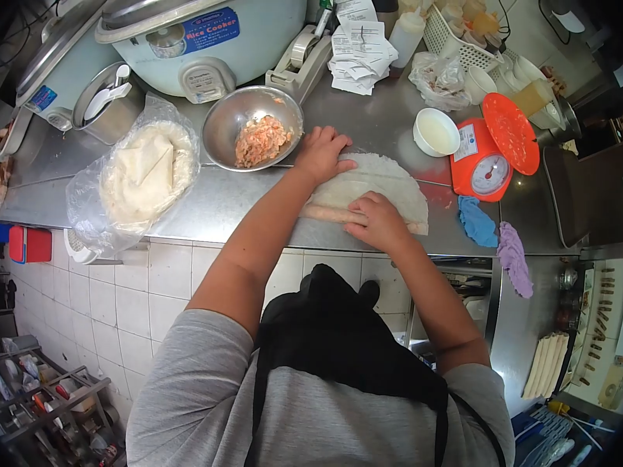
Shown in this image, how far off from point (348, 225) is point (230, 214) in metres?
0.205

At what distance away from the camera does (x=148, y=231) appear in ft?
1.291

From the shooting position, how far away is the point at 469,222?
41.8cm

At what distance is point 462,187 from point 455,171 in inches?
1.56

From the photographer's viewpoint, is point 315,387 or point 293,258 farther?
point 293,258

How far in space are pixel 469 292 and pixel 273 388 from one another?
814 millimetres

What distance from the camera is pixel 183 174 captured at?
39.1 cm

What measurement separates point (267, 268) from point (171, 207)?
25.2cm

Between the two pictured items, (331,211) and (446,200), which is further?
(446,200)

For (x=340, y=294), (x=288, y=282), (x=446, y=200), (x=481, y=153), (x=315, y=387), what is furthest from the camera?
(x=288, y=282)

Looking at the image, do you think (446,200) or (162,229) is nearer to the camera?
(162,229)

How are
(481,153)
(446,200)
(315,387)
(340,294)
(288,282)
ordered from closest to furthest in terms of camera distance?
(315,387), (481,153), (446,200), (340,294), (288,282)

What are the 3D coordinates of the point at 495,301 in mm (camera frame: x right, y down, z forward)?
(453, 165, 441)

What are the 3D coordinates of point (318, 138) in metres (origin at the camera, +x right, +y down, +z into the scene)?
(0.012, -0.167, 0.398)

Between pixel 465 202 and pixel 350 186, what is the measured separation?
256 mm

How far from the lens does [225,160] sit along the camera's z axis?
0.373 meters

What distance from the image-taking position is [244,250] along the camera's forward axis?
26.2 cm

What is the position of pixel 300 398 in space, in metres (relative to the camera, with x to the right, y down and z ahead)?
(-0.009, 0.141, 0.169)

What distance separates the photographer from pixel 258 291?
274 millimetres

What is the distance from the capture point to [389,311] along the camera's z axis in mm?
1200

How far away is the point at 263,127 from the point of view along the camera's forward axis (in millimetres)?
408

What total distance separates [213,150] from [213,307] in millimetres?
263

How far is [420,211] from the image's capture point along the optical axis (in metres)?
0.425
